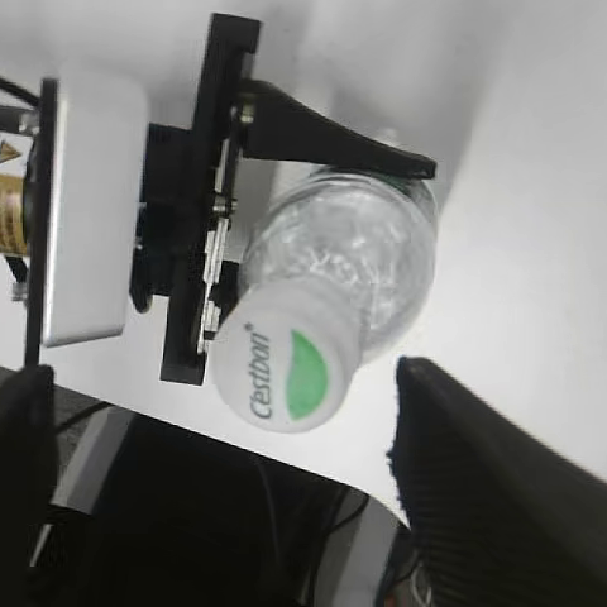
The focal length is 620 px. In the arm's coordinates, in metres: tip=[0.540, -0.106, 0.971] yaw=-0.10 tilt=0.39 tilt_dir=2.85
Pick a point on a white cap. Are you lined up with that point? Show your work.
White cap: at (286, 350)
Going straight down, the gripper lands at: (256, 365)
Offset right in the picture ≈ 0.007 m
Offset up in the picture ≈ 0.005 m
Picture right, in the arm's axes = (cos(yaw), sin(yaw)) = (cos(-0.10), sin(-0.10)) = (0.995, -0.100)
Picture up, in the arm's axes = (-sin(yaw), cos(yaw)) = (0.100, 0.995)
Move = offset right × picture right + offset up × picture up = 0.007 × (0.995, -0.100) + 0.005 × (0.100, 0.995) = (0.007, 0.004) m
New position = tip + move = (0.540, -0.106) + (0.007, 0.004) = (0.547, -0.102) m
Length of the move = √(0.007² + 0.004²) = 0.008 m
Lined up (within 0.02 m)? 0.008 < 0.02, so yes
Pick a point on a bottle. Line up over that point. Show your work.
Bottle: at (337, 268)
Going straight down, the gripper lands at: (256, 365)
Offset right in the picture ≈ 0.008 m
Offset up in the picture ≈ 0.008 m
Picture right, in the arm's axes = (cos(yaw), sin(yaw)) = (cos(-0.10), sin(-0.10)) = (0.995, -0.100)
Picture up, in the arm's axes = (-sin(yaw), cos(yaw)) = (0.100, 0.995)
Move = offset right × picture right + offset up × picture up = 0.008 × (0.995, -0.100) + 0.008 × (0.100, 0.995) = (0.009, 0.007) m
New position = tip + move = (0.540, -0.106) + (0.009, 0.007) = (0.549, -0.099) m
Length of the move = √(0.009² + 0.007²) = 0.011 m
Lined up before moving (within 0.02 m)? 0.011 < 0.02, so yes
